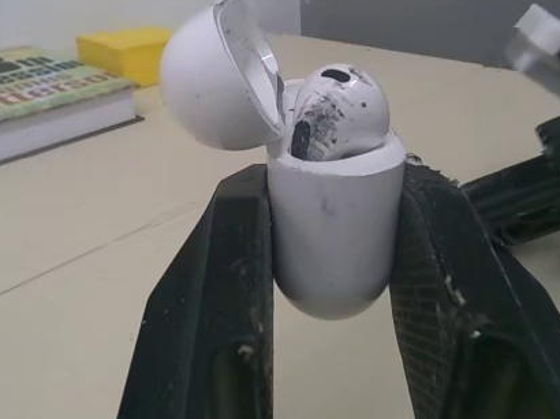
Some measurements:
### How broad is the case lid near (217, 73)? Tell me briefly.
1.7 centimeters wide.

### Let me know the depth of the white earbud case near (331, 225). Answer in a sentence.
It's about 7.4 centimeters away.

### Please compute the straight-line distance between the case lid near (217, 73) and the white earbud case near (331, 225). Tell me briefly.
Roughly 2.6 centimeters.

